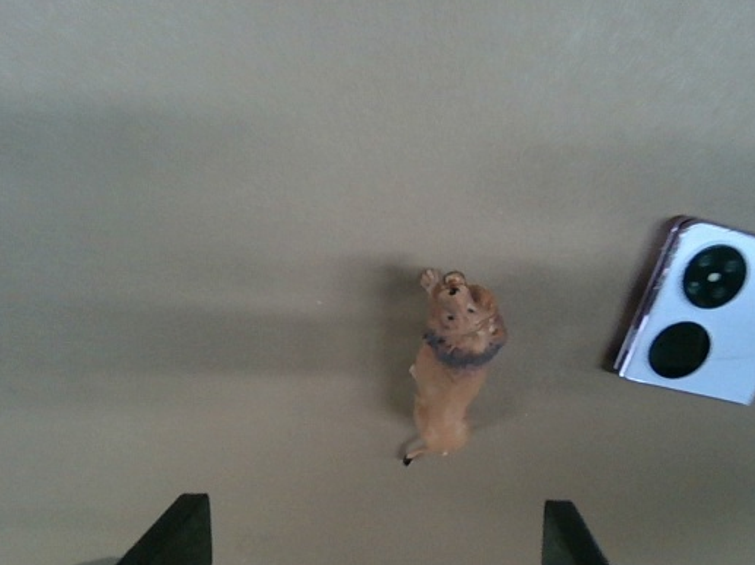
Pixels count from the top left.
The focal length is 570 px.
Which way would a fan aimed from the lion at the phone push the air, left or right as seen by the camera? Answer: right
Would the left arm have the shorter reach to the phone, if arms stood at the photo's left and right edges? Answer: no
